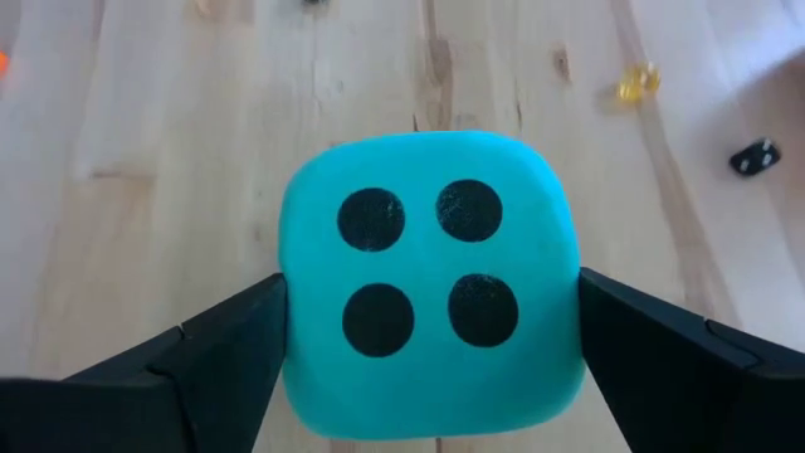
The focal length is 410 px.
Would shifting the gripper slightly leftward, as seen by the camera, bring it nearer to the small black die located at <759, 156>? no
At a constant speed, which of the small black die located at <759, 156> or the turquoise die located at <429, 251> would the camera reach sooner if heading straight for it? the turquoise die
Which side of the small black die located at <759, 156>, left or right as the camera sees it, would you poke so that it slides farther from the turquoise die located at <429, 251>? left
If objects in the photo were listed from top to bottom, which of the small black die located at <759, 156> or the turquoise die located at <429, 251> would come later? the turquoise die
